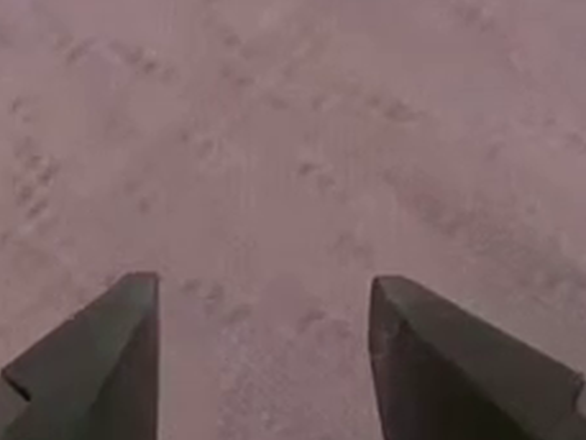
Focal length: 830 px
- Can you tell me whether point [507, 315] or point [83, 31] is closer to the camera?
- Point [507, 315]
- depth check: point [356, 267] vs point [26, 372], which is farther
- Point [356, 267]
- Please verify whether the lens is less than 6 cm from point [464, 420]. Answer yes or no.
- No
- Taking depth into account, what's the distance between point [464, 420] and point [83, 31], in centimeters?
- 18.7 cm
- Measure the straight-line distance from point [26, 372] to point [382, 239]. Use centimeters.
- 13.1 cm
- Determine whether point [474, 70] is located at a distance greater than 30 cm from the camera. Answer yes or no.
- No
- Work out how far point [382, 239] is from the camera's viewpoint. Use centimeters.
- 19.7 cm
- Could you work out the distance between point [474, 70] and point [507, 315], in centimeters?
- 7.1 cm
